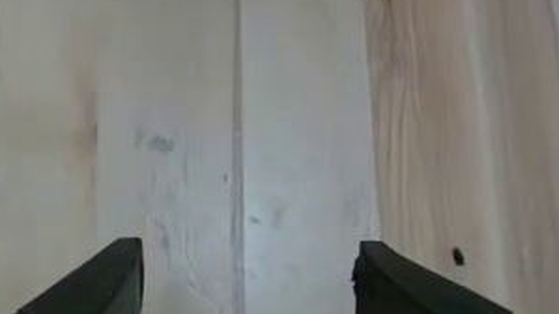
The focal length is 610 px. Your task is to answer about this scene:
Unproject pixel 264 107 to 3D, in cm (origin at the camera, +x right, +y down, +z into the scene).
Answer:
(-0.5, -1.6, 19.2)

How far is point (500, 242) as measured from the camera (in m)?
0.21

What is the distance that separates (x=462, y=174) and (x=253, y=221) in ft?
0.25

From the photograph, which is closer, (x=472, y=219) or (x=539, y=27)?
(x=472, y=219)

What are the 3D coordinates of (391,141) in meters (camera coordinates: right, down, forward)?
(0.035, -0.005, 0.205)

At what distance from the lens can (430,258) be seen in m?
0.20

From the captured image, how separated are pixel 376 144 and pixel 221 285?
0.07 meters

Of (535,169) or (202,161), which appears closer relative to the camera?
(202,161)

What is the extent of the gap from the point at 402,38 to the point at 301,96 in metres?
0.04

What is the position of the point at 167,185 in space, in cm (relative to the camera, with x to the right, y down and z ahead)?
(-3.3, 0.8, 17.5)

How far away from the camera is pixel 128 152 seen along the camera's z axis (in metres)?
0.17

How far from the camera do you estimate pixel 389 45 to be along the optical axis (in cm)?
21.4

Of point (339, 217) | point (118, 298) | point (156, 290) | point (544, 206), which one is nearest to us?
point (118, 298)

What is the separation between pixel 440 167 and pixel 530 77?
0.173 feet

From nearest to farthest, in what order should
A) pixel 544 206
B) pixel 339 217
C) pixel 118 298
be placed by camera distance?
pixel 118 298 → pixel 339 217 → pixel 544 206

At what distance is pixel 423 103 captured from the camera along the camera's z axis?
0.698 feet

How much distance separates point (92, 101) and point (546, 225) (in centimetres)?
15.5

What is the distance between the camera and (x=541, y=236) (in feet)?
0.71

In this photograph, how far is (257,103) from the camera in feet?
0.63

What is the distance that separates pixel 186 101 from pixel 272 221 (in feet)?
0.15

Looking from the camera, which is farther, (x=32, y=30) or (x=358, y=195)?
(x=358, y=195)

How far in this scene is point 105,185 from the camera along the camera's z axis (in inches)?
6.65

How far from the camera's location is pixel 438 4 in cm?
22.5
